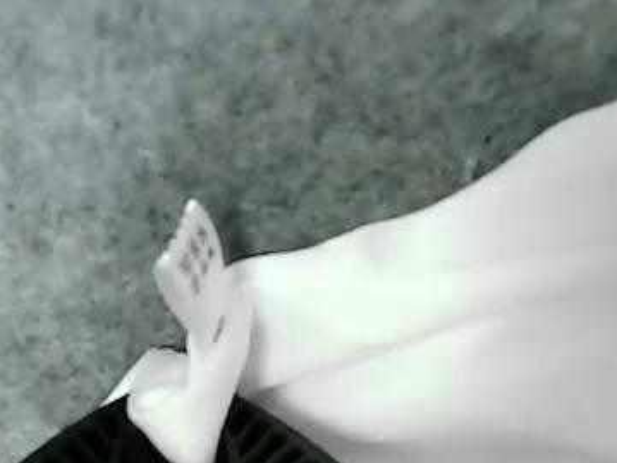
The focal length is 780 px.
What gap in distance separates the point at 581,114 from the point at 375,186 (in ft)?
0.091

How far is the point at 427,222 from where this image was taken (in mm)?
109

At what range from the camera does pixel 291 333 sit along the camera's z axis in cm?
11.2

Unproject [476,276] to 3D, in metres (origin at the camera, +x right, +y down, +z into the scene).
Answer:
(0.023, 0.006, 0.111)

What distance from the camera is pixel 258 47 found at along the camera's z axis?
0.335 feet

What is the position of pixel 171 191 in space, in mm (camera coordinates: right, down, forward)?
(-19, -6, 107)

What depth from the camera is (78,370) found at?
0.115 meters

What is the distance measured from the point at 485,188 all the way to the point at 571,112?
1.5cm

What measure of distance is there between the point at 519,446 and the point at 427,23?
6.4 cm

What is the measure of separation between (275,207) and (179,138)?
0.016 metres

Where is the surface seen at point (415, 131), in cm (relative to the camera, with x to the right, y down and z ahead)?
(1.4, -1.3, 10.8)

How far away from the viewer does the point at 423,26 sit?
4.09 inches

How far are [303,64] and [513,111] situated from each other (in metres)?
0.029

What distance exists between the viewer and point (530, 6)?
0.105m

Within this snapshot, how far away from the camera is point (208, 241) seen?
10.6cm

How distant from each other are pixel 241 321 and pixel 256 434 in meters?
0.018

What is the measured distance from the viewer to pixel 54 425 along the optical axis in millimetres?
117

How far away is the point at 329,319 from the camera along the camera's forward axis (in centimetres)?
11.2
